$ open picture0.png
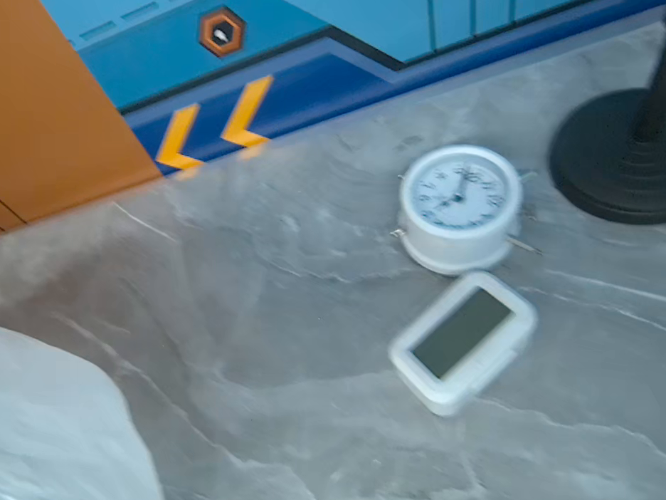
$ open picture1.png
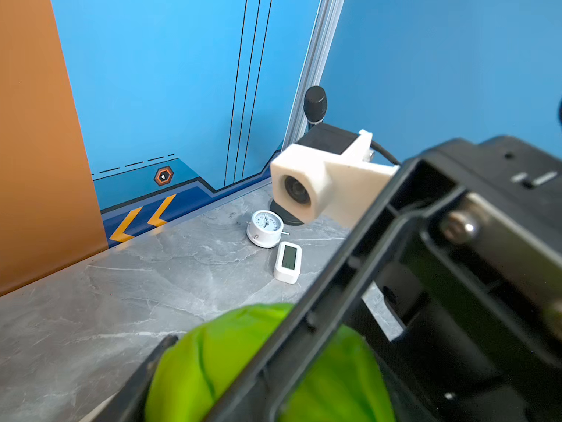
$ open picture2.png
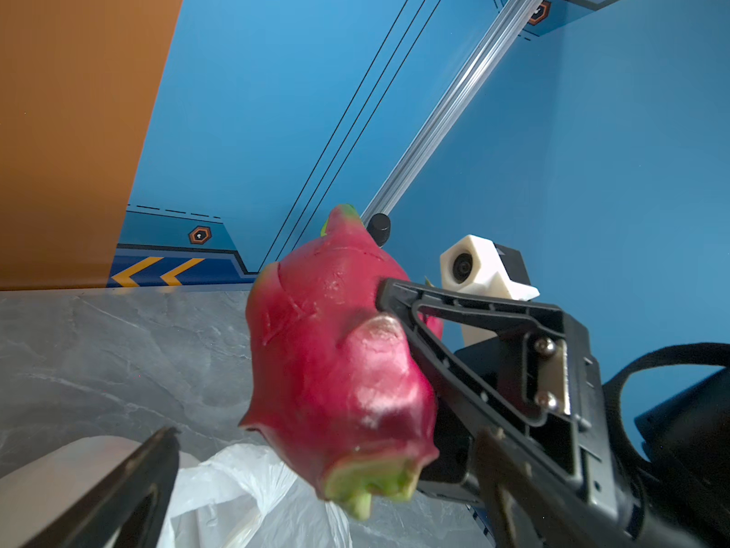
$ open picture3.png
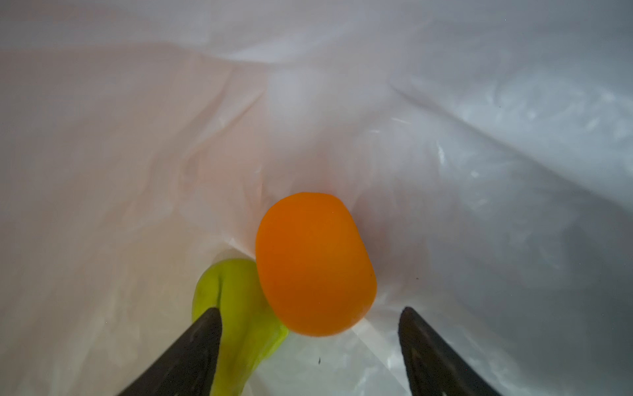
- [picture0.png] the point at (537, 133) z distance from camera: 43.7 cm.
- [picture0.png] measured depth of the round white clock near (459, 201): 36.3 cm.
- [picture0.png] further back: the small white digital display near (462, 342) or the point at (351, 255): The point at (351, 255).
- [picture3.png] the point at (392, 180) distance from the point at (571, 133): 8.8 cm.
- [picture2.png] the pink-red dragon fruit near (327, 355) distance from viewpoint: 10.1 cm.
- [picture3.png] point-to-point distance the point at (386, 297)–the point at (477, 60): 15.4 cm.
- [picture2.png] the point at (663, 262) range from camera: 58.7 cm.
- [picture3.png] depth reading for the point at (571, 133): 11.1 cm.
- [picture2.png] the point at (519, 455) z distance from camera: 8.5 cm.
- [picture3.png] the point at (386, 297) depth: 14.1 cm.
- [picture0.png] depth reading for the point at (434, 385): 31.1 cm.
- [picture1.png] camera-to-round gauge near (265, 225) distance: 59.8 cm.
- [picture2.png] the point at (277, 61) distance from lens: 45.2 cm.
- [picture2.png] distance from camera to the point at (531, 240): 69.2 cm.
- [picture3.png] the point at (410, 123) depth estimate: 15.8 cm.
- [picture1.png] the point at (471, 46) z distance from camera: 52.5 cm.
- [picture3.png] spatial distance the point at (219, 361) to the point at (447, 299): 13.1 cm.
